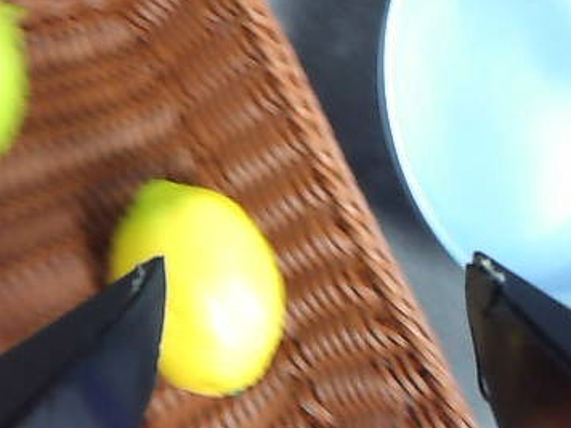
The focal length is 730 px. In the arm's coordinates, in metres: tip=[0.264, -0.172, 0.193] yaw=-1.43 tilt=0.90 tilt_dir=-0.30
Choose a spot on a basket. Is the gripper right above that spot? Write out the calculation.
Basket: at (324, 228)
Where the gripper would land: (94, 380)
Error right in the image ≈ 0.074 m
Error up in the image ≈ 0.057 m
Image right, in the arm's axes = (cos(yaw), sin(yaw)) = (cos(-1.43), sin(-1.43)) = (0.140, -0.990)
Image up, in the arm's axes = (-sin(yaw), cos(yaw)) = (0.990, 0.140)
Move = error right × image right + error up × image up = 0.074 × (0.140, -0.990) + 0.057 × (0.990, 0.140) = (0.067, -0.065) m
Goal = tip + move = (0.264, -0.172) + (0.067, -0.065) = (0.331, -0.237) m
Distance to move = √(0.067² + (-0.065)²) = 0.093 m
Lined up (within 0.02 m)? 0.093 ≥ 0.02, so no
